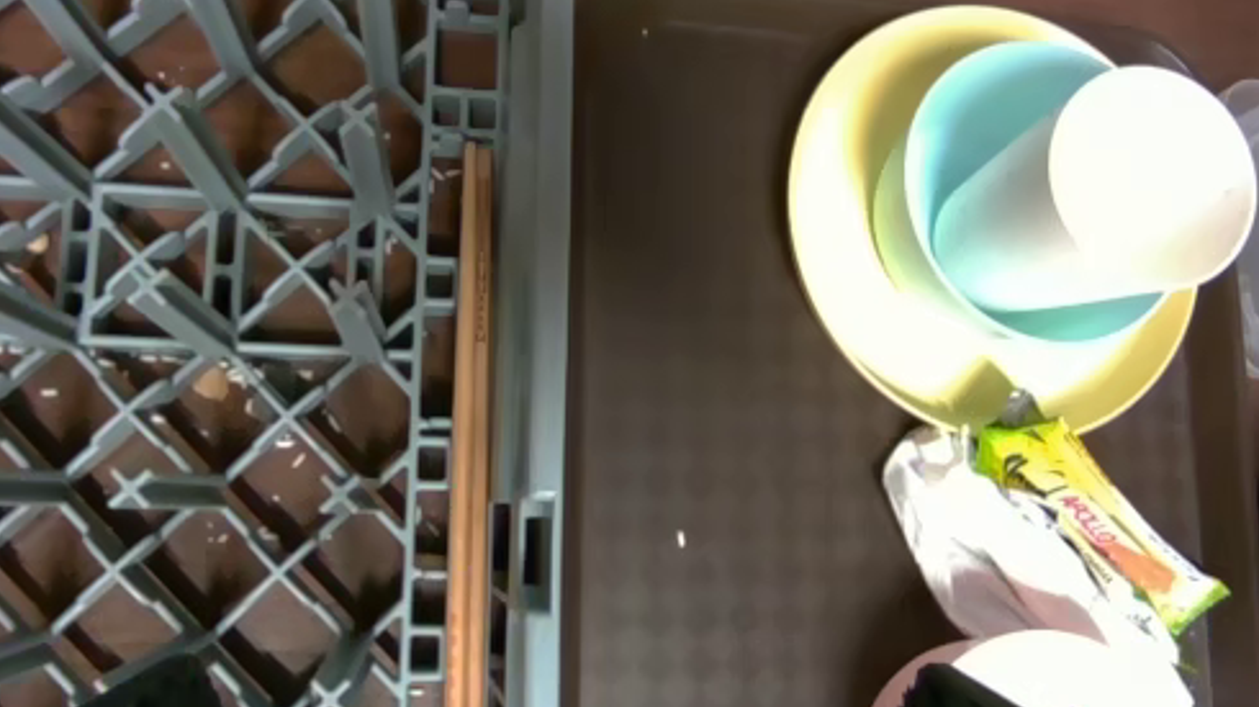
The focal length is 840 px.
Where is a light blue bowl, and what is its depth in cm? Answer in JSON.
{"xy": [1008, 86], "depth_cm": 31.8}
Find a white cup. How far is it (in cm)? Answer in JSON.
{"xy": [1106, 212], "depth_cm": 26.6}
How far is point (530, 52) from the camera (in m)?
0.25
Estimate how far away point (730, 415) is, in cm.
33.3
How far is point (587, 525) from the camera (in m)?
0.32
